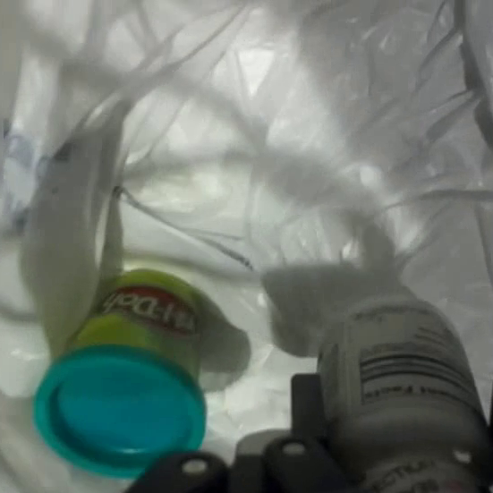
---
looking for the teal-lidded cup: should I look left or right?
Left
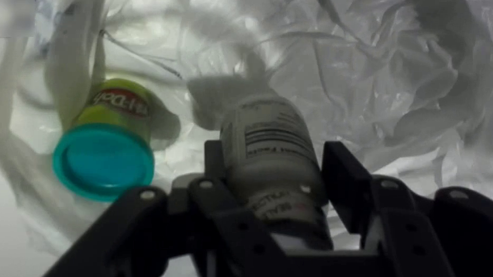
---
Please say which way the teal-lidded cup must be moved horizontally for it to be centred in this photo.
Right
